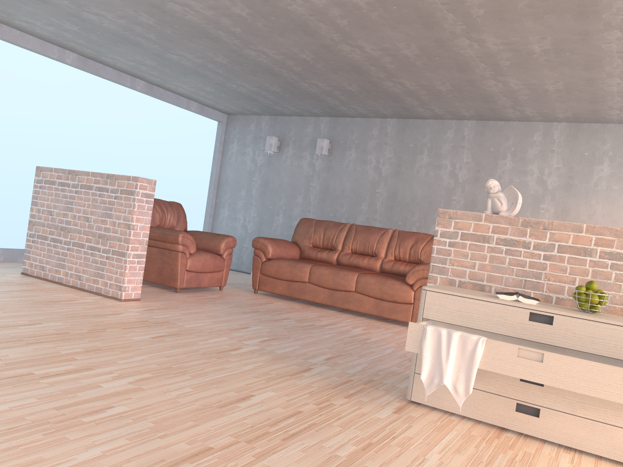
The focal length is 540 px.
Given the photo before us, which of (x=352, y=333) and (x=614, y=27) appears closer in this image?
(x=614, y=27)

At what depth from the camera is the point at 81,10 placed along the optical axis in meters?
4.82

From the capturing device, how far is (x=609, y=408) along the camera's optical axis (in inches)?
93.3

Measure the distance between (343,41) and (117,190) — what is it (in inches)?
91.8

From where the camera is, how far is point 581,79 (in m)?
4.79

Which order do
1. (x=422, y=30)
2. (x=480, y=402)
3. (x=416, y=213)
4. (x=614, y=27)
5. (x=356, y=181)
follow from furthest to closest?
(x=356, y=181) → (x=416, y=213) → (x=422, y=30) → (x=614, y=27) → (x=480, y=402)

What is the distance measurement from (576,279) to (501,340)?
553 mm

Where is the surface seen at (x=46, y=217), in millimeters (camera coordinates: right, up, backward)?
(-2500, 150, -5102)

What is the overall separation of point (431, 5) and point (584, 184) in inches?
137

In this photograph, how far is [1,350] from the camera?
2.73m

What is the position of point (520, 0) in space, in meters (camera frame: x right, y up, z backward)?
(1.34, 1.50, -3.48)

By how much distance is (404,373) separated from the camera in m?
3.43

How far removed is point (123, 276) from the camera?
14.9 feet

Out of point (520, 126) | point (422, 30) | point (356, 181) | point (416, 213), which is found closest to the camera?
point (422, 30)

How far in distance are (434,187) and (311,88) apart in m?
2.04

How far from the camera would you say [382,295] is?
5.41 meters

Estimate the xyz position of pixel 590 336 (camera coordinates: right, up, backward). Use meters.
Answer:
(1.25, -0.46, -2.42)

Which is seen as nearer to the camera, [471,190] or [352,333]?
[352,333]

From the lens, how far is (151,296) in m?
5.02

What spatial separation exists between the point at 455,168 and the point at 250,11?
3.62m

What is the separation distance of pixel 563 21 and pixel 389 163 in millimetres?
3755

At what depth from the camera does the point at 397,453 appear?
6.97 ft

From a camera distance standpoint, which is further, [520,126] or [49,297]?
[520,126]
